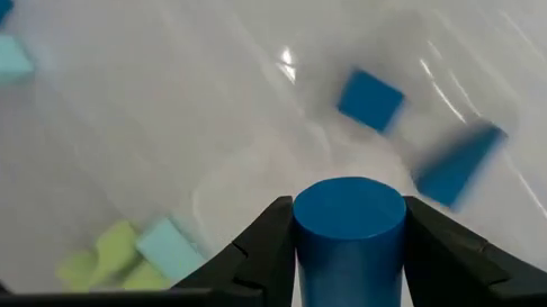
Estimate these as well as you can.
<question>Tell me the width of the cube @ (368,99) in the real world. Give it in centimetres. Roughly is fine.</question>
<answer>4</answer>
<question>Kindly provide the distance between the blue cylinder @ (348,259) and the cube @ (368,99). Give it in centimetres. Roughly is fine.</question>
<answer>16</answer>
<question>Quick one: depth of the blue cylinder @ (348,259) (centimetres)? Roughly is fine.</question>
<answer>9</answer>
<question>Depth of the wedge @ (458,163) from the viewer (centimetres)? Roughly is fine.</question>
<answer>24</answer>
